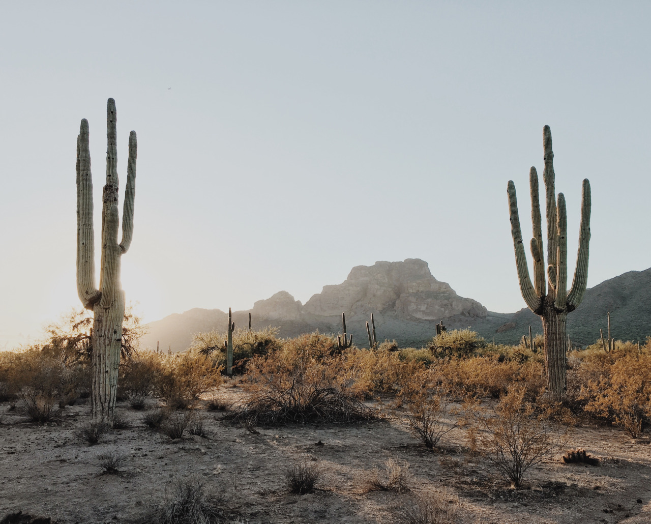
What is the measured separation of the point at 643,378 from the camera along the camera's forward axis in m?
8.50

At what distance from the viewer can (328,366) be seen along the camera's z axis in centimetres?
1034

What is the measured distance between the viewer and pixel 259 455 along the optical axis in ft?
22.3

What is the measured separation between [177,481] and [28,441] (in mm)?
4284

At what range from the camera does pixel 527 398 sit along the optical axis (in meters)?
10.7

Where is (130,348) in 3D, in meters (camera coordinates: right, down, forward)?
(-6.00, 2.67, 14.20)

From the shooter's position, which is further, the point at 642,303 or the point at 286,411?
the point at 642,303

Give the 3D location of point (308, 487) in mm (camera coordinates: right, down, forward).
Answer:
(-185, 2524, 5164)

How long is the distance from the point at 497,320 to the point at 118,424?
77466mm

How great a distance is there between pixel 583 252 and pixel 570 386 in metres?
3.12

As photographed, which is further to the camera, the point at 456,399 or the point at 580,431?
the point at 456,399

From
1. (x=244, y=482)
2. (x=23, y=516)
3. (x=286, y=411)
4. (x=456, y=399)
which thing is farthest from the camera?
(x=456, y=399)

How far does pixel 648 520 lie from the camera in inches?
170

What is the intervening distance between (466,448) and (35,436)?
704 cm

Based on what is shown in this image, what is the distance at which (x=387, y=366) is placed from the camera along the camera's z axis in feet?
41.1

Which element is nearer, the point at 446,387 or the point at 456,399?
the point at 446,387

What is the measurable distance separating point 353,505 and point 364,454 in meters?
2.12

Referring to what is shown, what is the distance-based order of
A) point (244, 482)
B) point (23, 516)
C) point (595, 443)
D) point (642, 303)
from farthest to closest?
1. point (642, 303)
2. point (595, 443)
3. point (244, 482)
4. point (23, 516)

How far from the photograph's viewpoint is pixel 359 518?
4461mm

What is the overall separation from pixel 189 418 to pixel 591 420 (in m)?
7.78

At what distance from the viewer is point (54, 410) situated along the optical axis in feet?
32.0

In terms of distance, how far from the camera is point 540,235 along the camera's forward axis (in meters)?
11.5

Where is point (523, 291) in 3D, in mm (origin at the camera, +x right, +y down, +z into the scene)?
(4705, 709, 10992)
